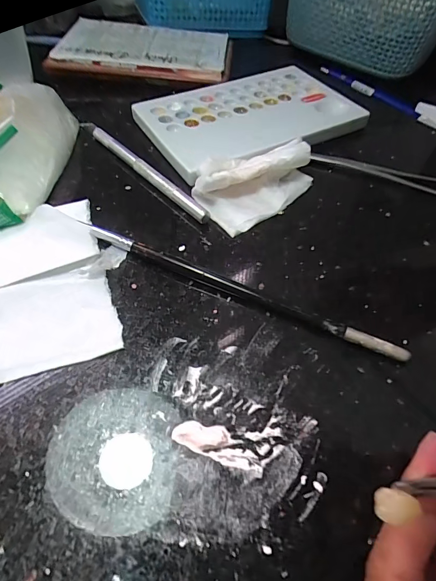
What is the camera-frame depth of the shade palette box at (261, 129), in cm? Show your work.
Edge pixels: (161, 154), (360, 105)
Actual size across the view ≈ 15.2 cm
Apparent size = √((360 − 161)² + (154 − 105)²) = 205 px
Focal length ≈ 360 px
Depth = focal length × actual size / apparent size = 360 × 15.2 / 205 = 26.7 cm
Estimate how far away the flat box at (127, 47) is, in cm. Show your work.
Edge pixels: (50, 50), (229, 70)
Actual size across the view ≈ 16.5 cm
Apparent size = √((229 − 50)² + (70 − 50)²) = 180 px
Depth = focal length × actual size / apparent size = 360 × 16.5 / 180 = 33.0 cm
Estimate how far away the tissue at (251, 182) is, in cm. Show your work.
Edge pixels: (201, 205), (310, 146)
Actual size across the view ≈ 7.5 cm
Apparent size = √((310 − 201)² + (205 − 146)²) = 124 px
Depth = focal length × actual size / apparent size = 360 × 7.5 / 124 = 21.8 cm
